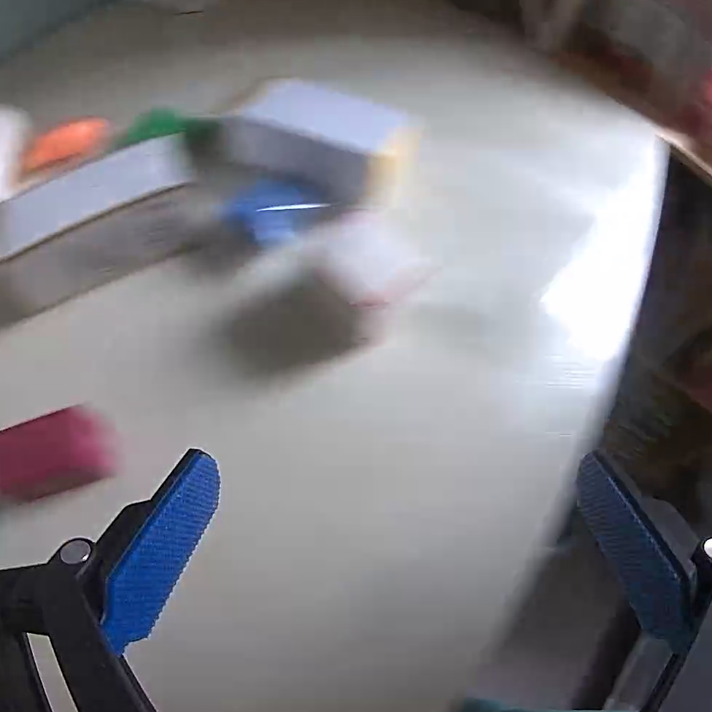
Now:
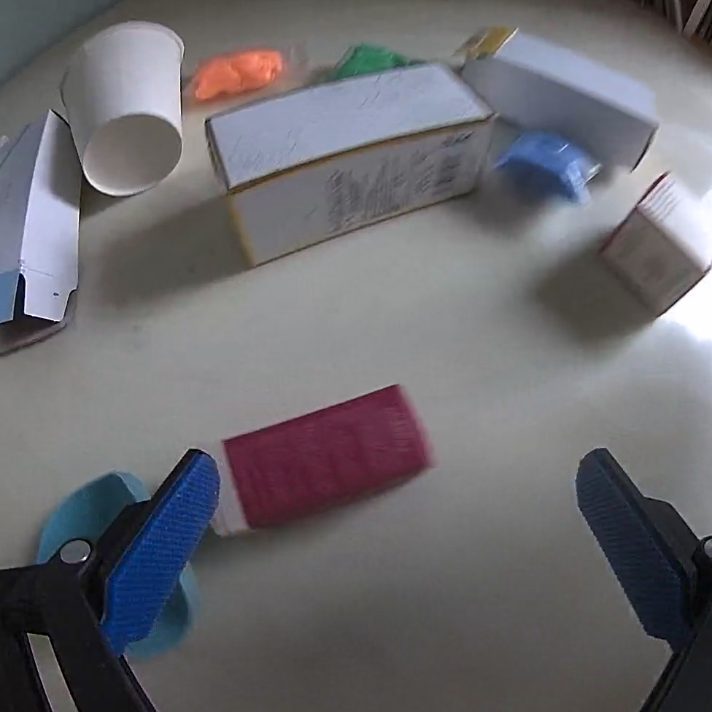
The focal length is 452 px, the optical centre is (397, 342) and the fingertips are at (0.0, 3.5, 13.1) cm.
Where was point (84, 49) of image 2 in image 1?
out of view
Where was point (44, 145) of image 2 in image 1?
out of view
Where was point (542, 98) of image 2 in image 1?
[278, 148]
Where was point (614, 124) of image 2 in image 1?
[340, 163]
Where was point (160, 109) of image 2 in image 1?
out of view
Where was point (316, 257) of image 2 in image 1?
[79, 304]
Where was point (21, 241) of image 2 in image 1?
out of view
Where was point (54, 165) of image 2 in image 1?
out of view
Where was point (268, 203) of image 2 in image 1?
[34, 267]
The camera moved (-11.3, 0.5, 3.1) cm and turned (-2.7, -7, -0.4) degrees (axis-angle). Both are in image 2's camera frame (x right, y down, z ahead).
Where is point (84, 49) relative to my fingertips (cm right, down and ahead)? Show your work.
In image 1: out of view, so can't triangulate
Estimated depth: about 16.0 cm
Right of the camera: about -16.9 cm
Down from the camera: about -15.8 cm
Offset = (right, down, depth) - fingertips = (-16.9, -15.8, 16.0) - (0.0, 3.5, 13.1) = (-16.9, -19.3, 2.9) cm
Between the fingers? no
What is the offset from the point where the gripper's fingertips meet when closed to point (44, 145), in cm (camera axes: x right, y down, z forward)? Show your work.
In image 1: out of view, so can't triangulate
Estimated depth: about 15.5 cm
Right of the camera: about -17.4 cm
Down from the camera: about -9.7 cm
Offset = (right, down, depth) - fingertips = (-17.4, -9.7, 15.5) - (0.0, 3.5, 13.1) = (-17.4, -13.2, 2.4) cm
Between the fingers? no
